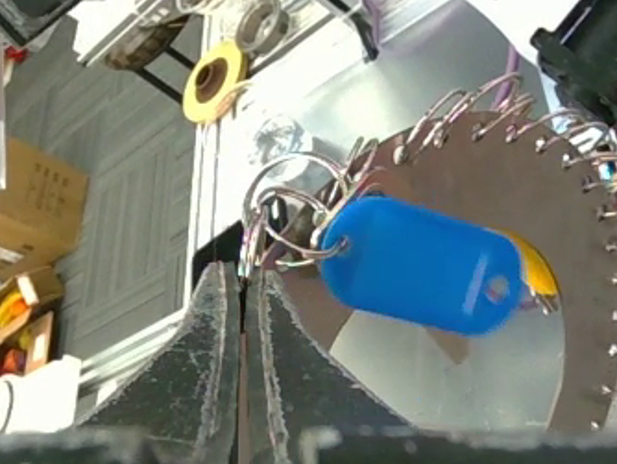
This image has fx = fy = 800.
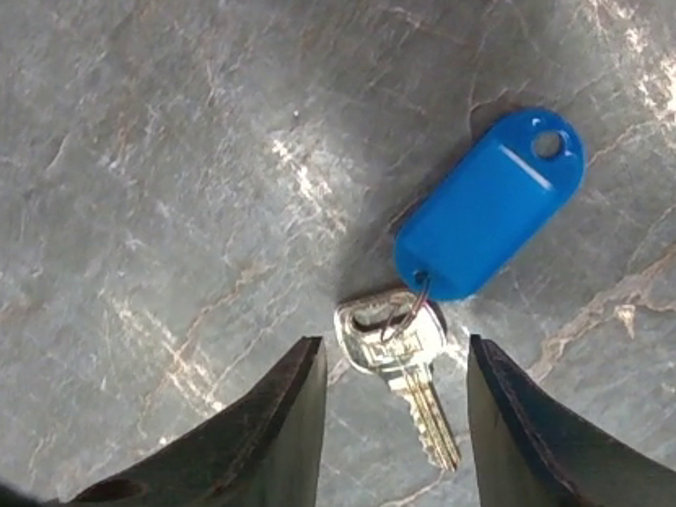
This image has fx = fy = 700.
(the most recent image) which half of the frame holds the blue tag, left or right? right
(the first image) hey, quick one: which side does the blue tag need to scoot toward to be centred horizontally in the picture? left
